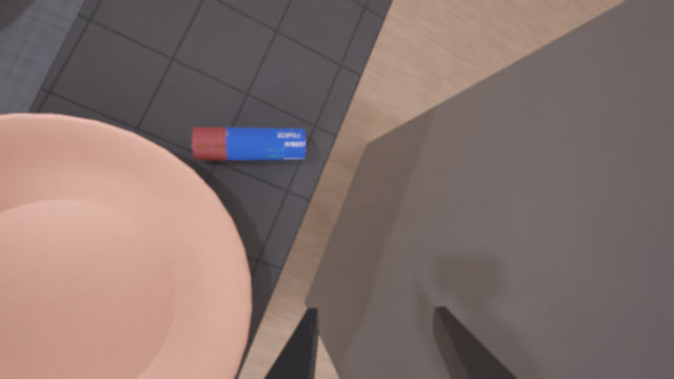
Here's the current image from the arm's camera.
Query: What's the distance between the plate at column 113, row 258 and the point at column 593, row 170?
Result: My estimate is 35.8 centimetres.
Query: Estimate depth: the plate at column 113, row 258.
Result: I'd estimate 19.1 centimetres.
Query: How far back from the lens is the battery at column 248, row 143?
Result: I'd say 19.8 centimetres.
Query: which is nearer, the point at column 447, row 6 or the point at column 106, row 111
Result: I'd say the point at column 106, row 111.
Query: I want the depth gap: how far behind the point at column 118, row 176 is the point at column 593, row 170?
Result: About 6.8 centimetres.
Query: Depth to the point at column 660, row 317, please.
Result: Its depth is about 18.1 centimetres.
